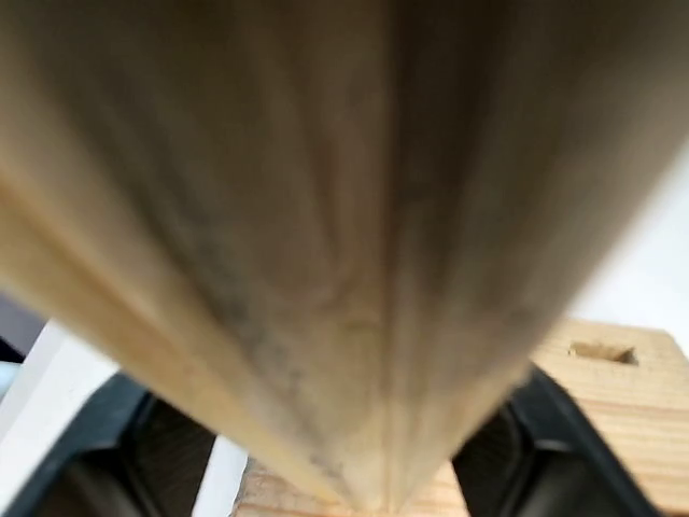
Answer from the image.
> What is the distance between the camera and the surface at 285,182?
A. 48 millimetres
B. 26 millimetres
A
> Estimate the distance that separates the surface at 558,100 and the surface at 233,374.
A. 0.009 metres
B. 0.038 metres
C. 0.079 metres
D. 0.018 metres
C
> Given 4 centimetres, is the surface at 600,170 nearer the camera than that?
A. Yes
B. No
B
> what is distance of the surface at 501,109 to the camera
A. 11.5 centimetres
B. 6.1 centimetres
B
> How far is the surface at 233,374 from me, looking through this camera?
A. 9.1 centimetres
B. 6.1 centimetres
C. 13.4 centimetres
B
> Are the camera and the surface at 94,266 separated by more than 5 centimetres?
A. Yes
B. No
A
